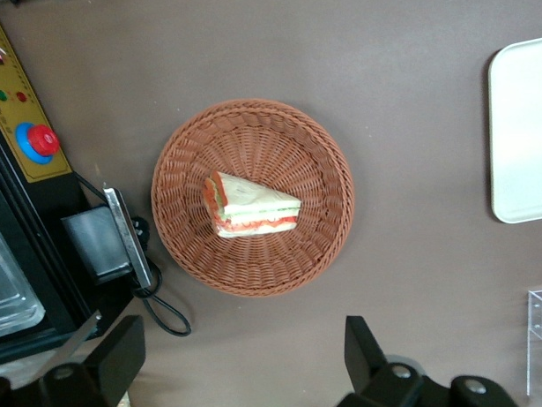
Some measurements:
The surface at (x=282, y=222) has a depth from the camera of 500 millimetres.
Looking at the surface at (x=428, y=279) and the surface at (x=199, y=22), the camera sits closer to the surface at (x=199, y=22).
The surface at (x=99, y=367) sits 111 millimetres from the camera.
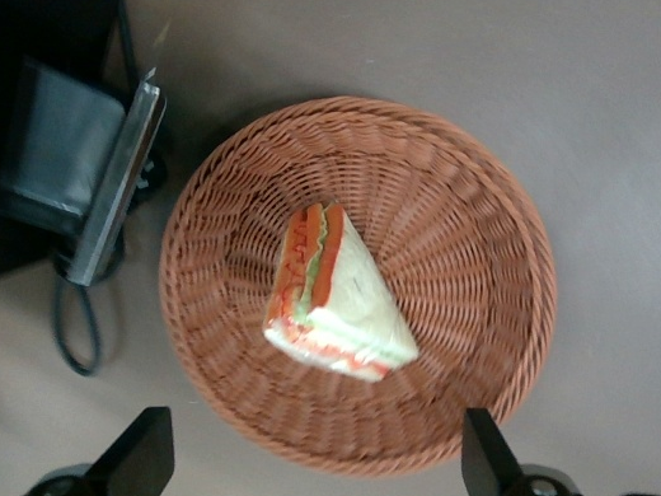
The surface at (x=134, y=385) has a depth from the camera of 481 millimetres.
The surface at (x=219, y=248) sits 407 millimetres from the camera.
